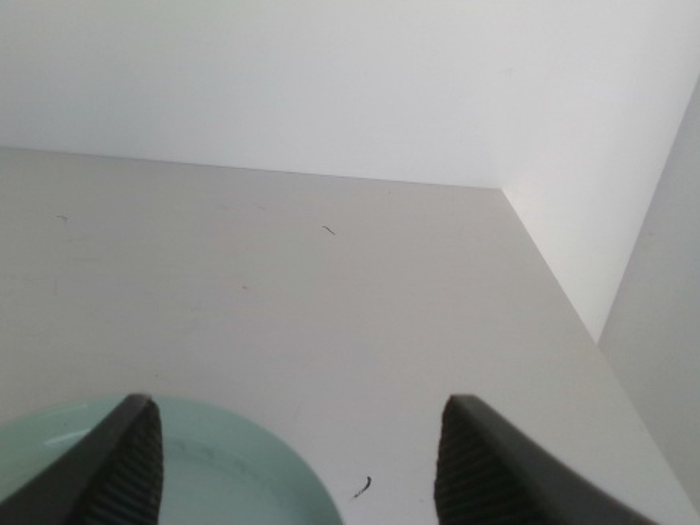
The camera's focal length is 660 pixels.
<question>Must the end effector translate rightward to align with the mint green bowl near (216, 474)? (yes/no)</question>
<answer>no</answer>
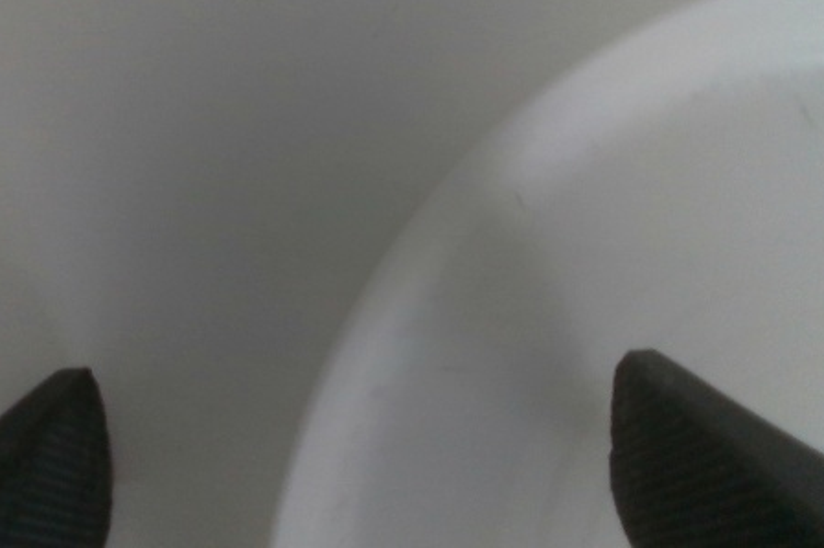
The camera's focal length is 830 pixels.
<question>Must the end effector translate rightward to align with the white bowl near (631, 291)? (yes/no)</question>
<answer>yes</answer>
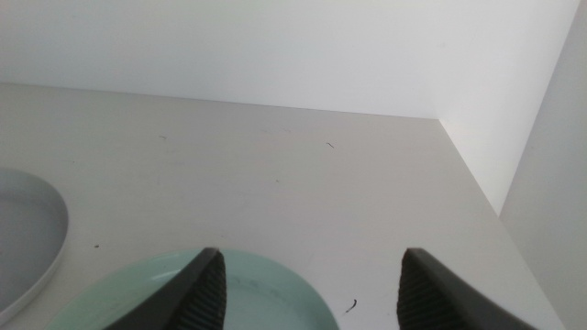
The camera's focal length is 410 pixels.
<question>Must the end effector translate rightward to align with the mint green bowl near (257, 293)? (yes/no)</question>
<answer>no</answer>
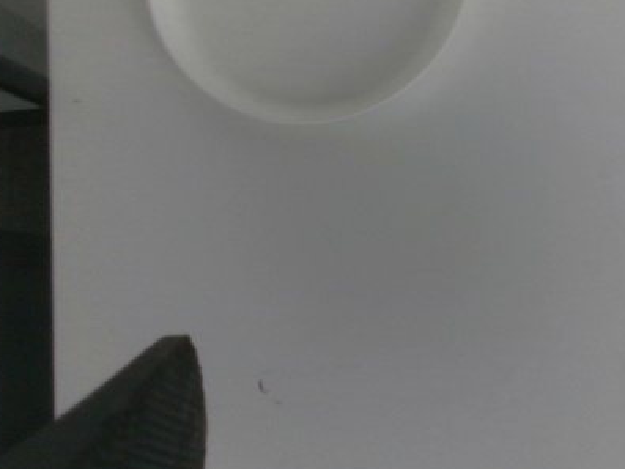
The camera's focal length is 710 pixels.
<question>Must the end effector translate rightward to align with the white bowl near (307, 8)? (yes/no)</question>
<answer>no</answer>
